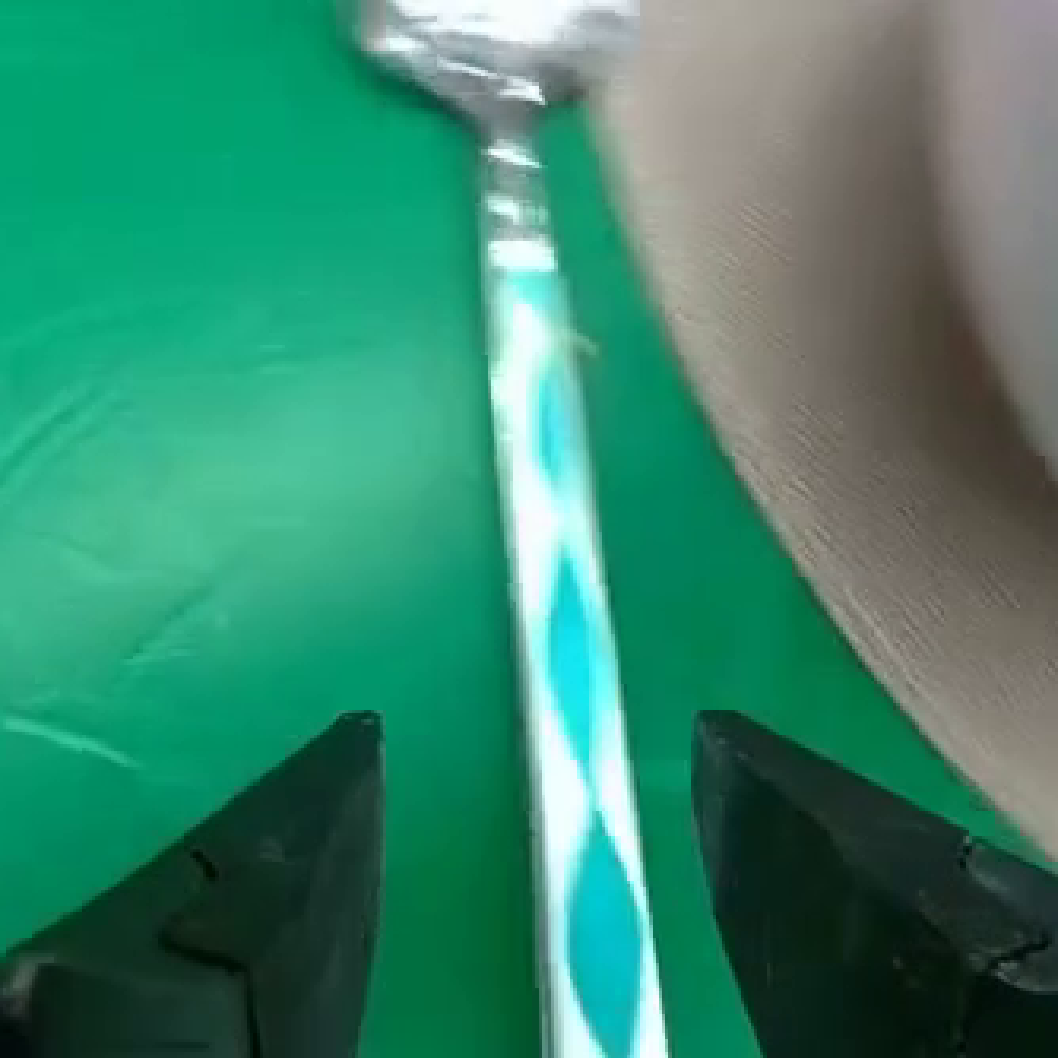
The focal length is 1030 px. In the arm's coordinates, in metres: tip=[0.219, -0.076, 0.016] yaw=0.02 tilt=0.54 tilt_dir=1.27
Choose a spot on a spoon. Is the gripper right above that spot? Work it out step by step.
Spoon: at (555, 745)
Where the gripper would land: (487, 756)
Offset right in the picture ≈ 0.008 m
Offset up in the picture ≈ 0.002 m
Picture right, in the arm's axes = (cos(yaw), sin(yaw)) = (cos(0.02), sin(0.02)) = (1.000, 0.020)
Picture up, in the arm's axes = (-sin(yaw), cos(yaw)) = (-0.020, 1.000)
Move = offset right × picture right + offset up × picture up = 0.008 × (1.000, 0.020) + 0.002 × (-0.020, 1.000) = (0.008, 0.002) m
Target = tip + move = (0.219, -0.076) + (0.008, 0.002) = (0.227, -0.074) m
Distance to move = √(0.008² + 0.002²) = 0.008 m
Lined up (within 0.02 m)? 0.008 < 0.02, so yes
